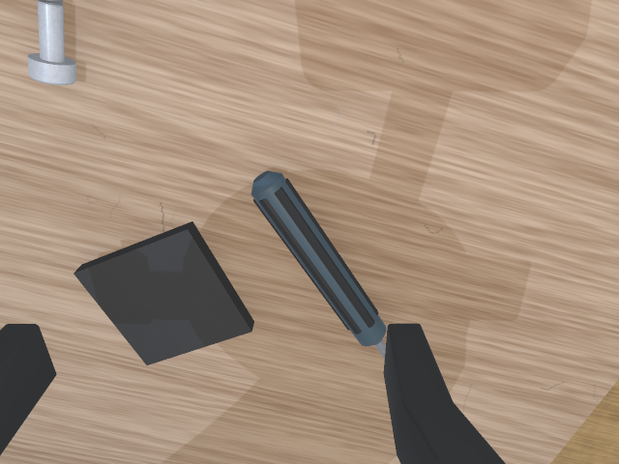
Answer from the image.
estimated 3D distance, the screwdriver seen at (318, 257) to the tile seen at (166, 295) = 2 inches
range to the bolt seen at (51, 47) = 5 inches
the spot at pixel (215, 318) range from camera = 7 inches
